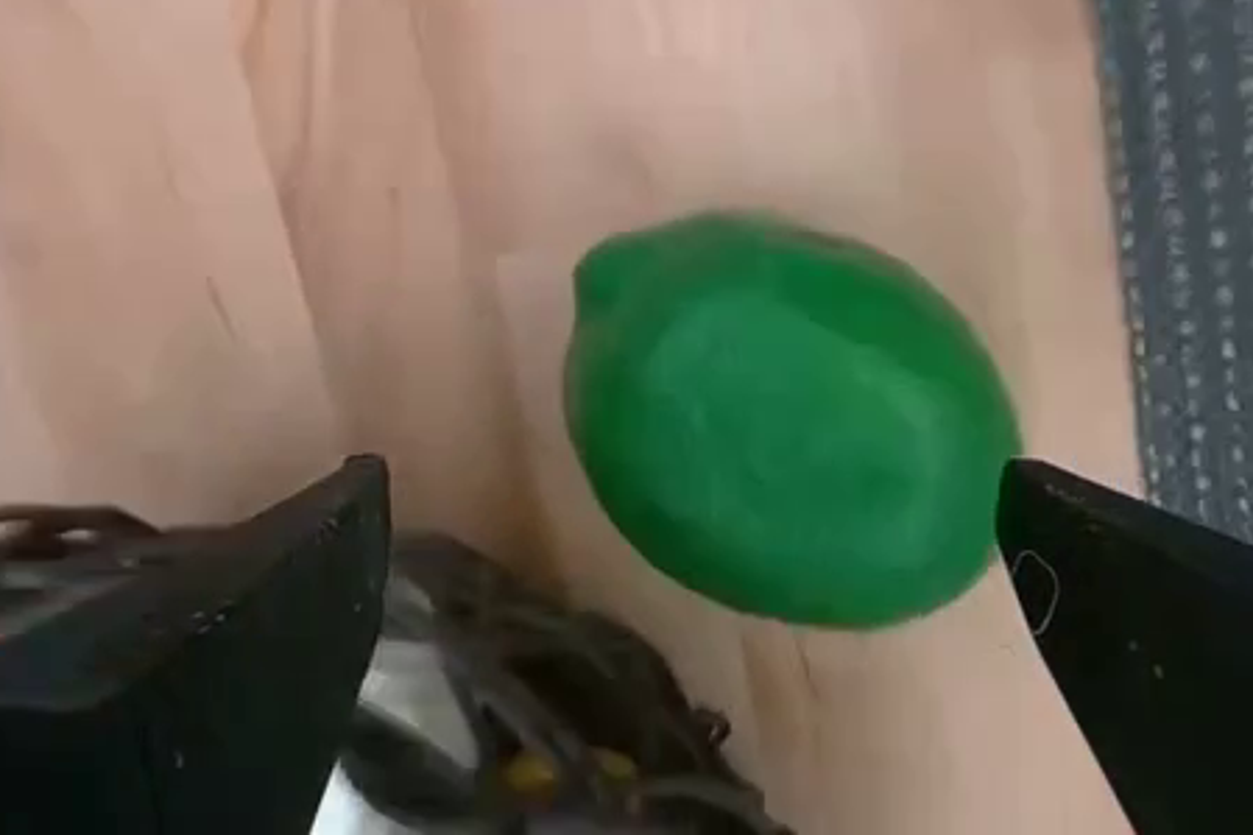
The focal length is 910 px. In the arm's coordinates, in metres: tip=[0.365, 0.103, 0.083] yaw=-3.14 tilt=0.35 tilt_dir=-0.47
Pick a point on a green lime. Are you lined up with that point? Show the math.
Green lime: pixel (785, 420)
Spot straight below the gripper: (755, 419)
Gap right in the image ≈ 0.004 m
Gap up in the image ≈ 0.000 m
Image right, in the arm's axes = (cos(yaw), sin(yaw)) = (cos(-3.14), sin(-3.14)) = (-1.000, -0.002)
Image up, in the arm's axes = (-sin(yaw), cos(yaw)) = (0.002, -1.000)
Move = gap right × image right + gap up × image up = 0.004 × (-1.000, -0.002) + 0.000 × (0.002, -1.000) = (-0.004, 0.000) m
Target = tip + move = (0.365, 0.103) + (-0.004, 0.000) = (0.361, 0.103) m
Distance to move = √((-0.004)² + 0.000²) = 0.004 m
Lined up (within 0.02 m)? 0.004 < 0.02, so yes
